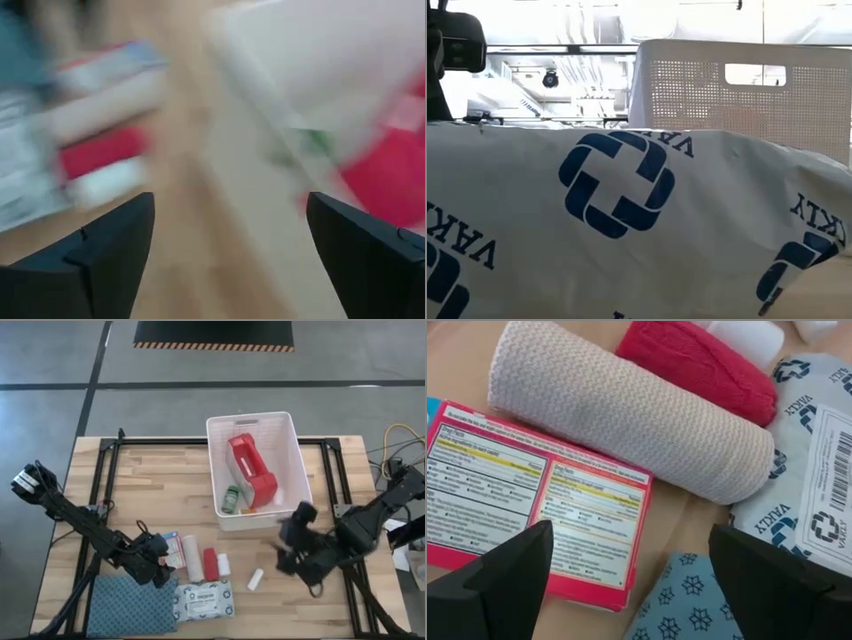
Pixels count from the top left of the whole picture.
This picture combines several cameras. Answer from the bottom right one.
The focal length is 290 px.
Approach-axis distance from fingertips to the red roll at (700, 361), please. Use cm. approx. 10.3 centimetres
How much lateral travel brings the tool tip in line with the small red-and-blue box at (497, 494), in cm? left: 6.3 centimetres
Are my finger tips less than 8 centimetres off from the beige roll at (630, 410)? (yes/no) yes
